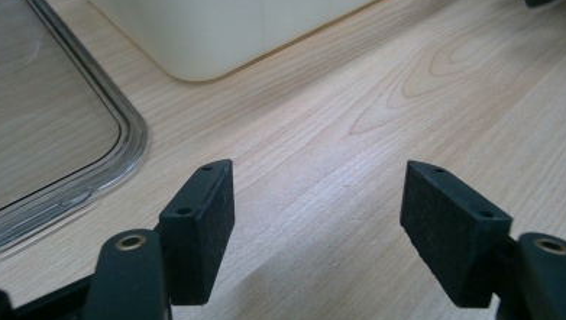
Operator: What's the range from the camera to the spot at x=471, y=39? Give it in cm. No need to be exact.
Robot: 22 cm
Operator: Camera-to-spot at x=83, y=272 range? Give it in cm. No need to be exact.
Robot: 12 cm
Operator: From this vantage point, how far off is the spot at x=75, y=233? Give it in cm. No need to be exact.
Robot: 13 cm
Operator: What is the distance between the spot at x=75, y=233 and the spot at x=517, y=107, measured point to point? Give it in cm. No need to be exact.
Robot: 23 cm
Operator: What is the distance between the spot at x=34, y=186 and the spot at x=471, y=39, measured point to point? Give it in cm. No need to be exact.
Robot: 28 cm
Operator: Need depth of the spot at x=517, y=107 from the camera. Give it in cm. No need to be exact.
Robot: 17 cm
